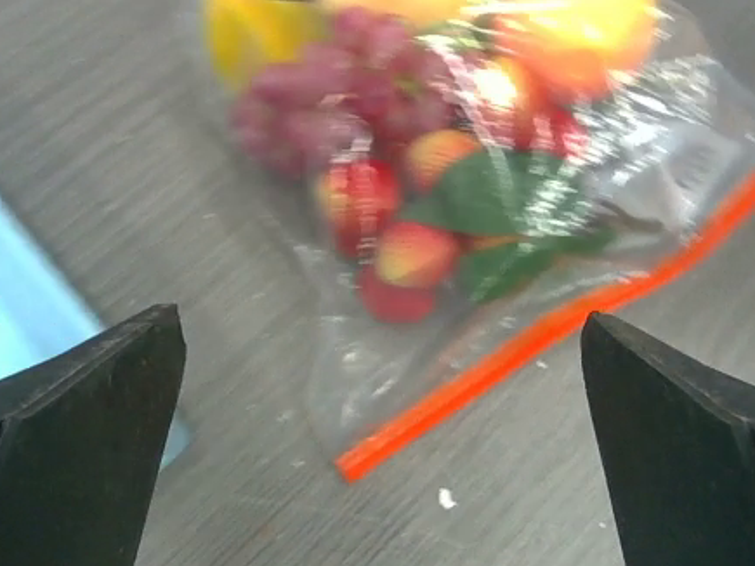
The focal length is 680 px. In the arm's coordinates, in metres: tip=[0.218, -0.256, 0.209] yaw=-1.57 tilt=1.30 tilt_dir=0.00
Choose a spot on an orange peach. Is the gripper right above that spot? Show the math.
Orange peach: pixel (577, 18)
Where the gripper would land: (377, 444)
Gap right in the image: about 0.079 m
Gap up in the image: about 0.155 m
Image right, in the arm's axes = (cos(yaw), sin(yaw)) = (cos(-1.57), sin(-1.57)) = (0.001, -1.000)
Image up, in the arm's axes = (-sin(yaw), cos(yaw)) = (1.000, 0.001)
Move = gap right * image right + gap up * image up = 0.079 * (0.001, -1.000) + 0.155 * (1.000, 0.001) = (0.155, -0.079) m
New position = tip + move = (0.218, -0.256) + (0.155, -0.079) = (0.373, -0.335) m
Length of the move = sqrt(0.155^2 + (-0.079)^2) = 0.174 m
Lined up (within 0.02 m)? 0.174 >= 0.02, so no
